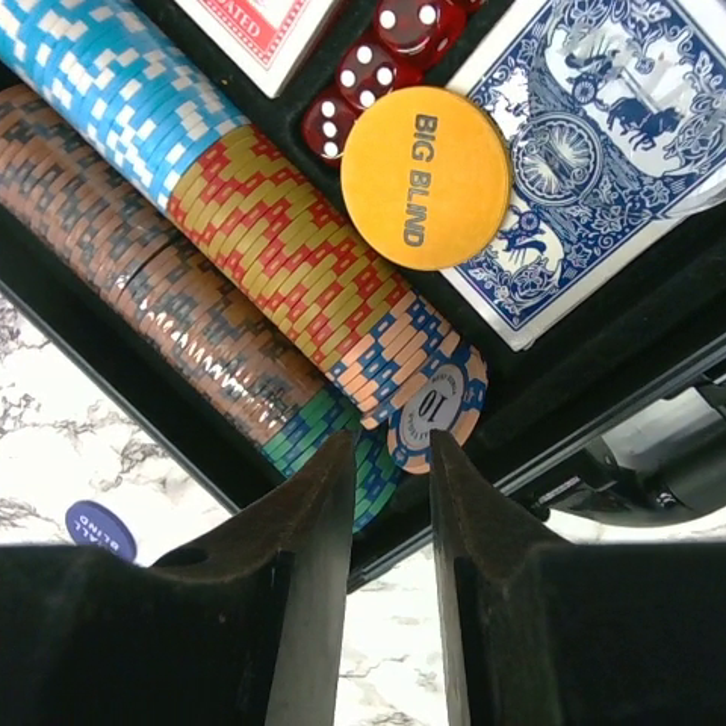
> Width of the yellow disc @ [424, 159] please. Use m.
About 0.047 m
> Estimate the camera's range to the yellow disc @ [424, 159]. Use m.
About 0.155 m
